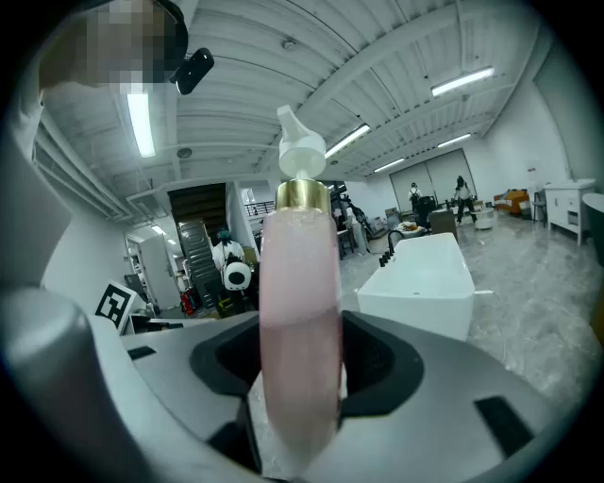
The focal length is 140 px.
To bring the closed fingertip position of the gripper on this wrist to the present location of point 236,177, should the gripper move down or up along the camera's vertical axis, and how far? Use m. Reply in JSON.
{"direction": "up", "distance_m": 1.451}

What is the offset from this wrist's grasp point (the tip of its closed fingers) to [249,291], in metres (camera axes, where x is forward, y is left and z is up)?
(1.747, 0.752, -0.622)

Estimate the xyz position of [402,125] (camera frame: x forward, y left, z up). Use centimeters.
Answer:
(228.3, -219.8, 261.5)

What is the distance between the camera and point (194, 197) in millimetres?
2682

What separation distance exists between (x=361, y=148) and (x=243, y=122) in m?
3.15

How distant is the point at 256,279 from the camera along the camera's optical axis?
1833mm

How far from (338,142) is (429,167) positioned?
4464mm

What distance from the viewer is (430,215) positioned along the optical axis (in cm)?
219.8

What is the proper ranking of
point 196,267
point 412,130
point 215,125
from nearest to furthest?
point 215,125, point 196,267, point 412,130

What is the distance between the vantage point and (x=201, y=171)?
2.27 m

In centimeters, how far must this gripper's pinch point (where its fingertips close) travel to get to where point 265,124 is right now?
264.9

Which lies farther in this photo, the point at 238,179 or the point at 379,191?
the point at 379,191

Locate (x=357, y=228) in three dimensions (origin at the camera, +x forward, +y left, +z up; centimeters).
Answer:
(369.9, -142.2, 36.8)

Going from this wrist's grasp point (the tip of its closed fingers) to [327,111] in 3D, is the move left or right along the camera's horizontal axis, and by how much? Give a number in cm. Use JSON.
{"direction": "right", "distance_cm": 38.1}

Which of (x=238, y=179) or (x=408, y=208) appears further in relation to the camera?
(x=408, y=208)

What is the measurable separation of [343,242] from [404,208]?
3255 millimetres

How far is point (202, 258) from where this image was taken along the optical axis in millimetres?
2320

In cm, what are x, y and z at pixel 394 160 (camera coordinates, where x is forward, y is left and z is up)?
(430.8, -328.1, 299.3)

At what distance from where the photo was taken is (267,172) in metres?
3.12

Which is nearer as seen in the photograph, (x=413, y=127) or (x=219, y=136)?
(x=219, y=136)

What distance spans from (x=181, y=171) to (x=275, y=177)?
204.7 centimetres

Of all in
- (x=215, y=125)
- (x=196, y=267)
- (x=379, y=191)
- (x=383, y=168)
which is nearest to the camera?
(x=215, y=125)

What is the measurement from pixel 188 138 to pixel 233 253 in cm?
183.1

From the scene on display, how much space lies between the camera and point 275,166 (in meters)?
3.15

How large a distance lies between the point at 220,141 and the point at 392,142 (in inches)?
170.27

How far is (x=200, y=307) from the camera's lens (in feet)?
7.94

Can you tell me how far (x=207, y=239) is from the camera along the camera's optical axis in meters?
2.42
